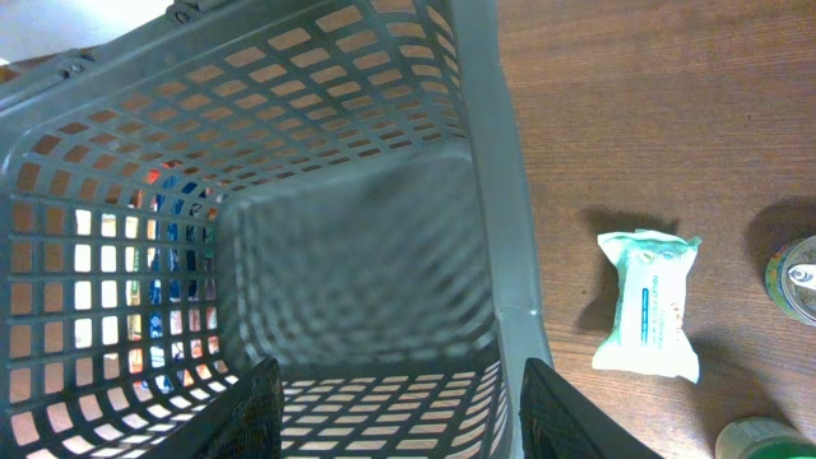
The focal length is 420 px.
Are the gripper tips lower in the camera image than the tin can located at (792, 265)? Yes.
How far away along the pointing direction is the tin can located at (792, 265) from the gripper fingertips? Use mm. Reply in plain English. Looks like 207 mm.
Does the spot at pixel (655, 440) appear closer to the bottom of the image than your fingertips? Yes.
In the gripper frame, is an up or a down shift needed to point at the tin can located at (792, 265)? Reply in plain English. To aim directly at the tin can located at (792, 265), the end effector must shift, in its own frame, down.
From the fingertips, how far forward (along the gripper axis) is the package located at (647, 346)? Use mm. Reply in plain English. The package: 201 mm.
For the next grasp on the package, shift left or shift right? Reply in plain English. My answer: right.
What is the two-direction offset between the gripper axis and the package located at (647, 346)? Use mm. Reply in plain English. You'd move 201 mm to the right and 160 mm down.
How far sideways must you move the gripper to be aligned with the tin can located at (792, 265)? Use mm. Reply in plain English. I'd say 298 mm to the right.
